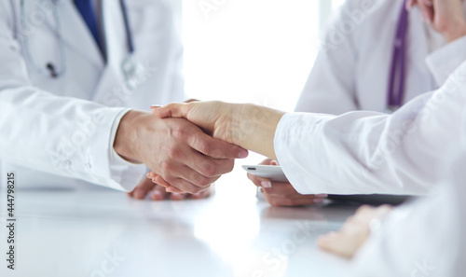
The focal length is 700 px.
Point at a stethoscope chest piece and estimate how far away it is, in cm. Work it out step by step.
Position in the image: (133, 73)
Edges: (130, 56), (137, 88)
Apparent size = √((137 − 130)² + (88 − 56)²) = 33 px
Real size ≈ 6.0 cm
Distance from the camera = focal length × real size ÷ apparent size = 700 × 6.0 ÷ 33 = 127.3 cm
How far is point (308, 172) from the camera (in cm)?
84.2
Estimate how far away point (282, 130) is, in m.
0.869
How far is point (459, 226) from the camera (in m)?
0.557
